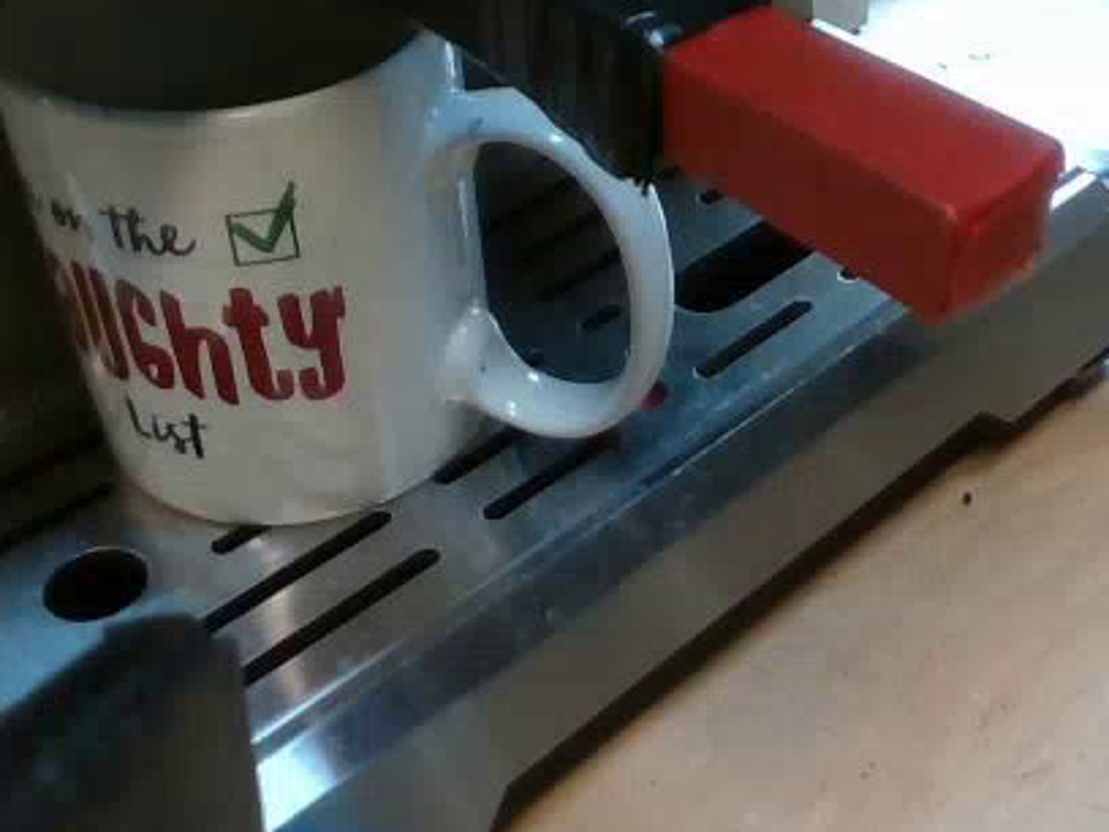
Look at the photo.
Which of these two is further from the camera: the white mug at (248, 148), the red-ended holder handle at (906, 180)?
the white mug

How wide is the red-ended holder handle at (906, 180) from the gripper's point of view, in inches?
approximately 0.9 inches

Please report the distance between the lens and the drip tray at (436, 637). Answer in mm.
approximately 308 millimetres

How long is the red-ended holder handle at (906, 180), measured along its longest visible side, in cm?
approximately 4.8 centimetres

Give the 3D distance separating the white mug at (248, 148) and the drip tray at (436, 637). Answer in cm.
approximately 9.7 centimetres

